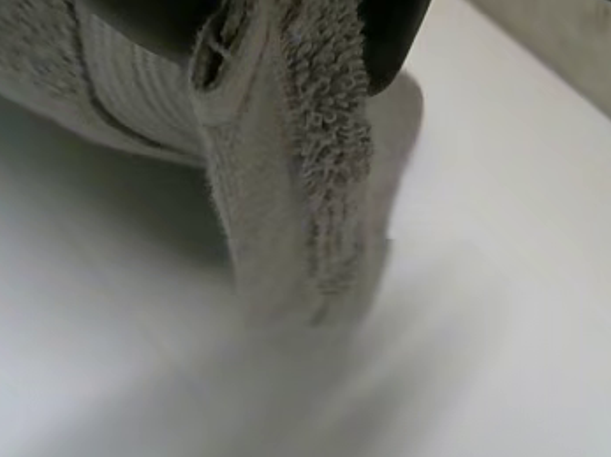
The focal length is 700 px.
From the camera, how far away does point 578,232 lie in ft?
1.62

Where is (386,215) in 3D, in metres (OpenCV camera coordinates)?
(0.051, -0.009, 0.430)

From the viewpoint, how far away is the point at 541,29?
2.200 ft

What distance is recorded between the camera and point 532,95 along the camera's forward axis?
613 millimetres

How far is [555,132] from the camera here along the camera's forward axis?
1.914 feet

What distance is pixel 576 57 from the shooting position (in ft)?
2.16

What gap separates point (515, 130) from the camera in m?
0.56

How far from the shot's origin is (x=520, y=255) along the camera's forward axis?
453mm

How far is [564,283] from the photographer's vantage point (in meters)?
0.45

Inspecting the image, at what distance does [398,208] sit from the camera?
44.0 centimetres
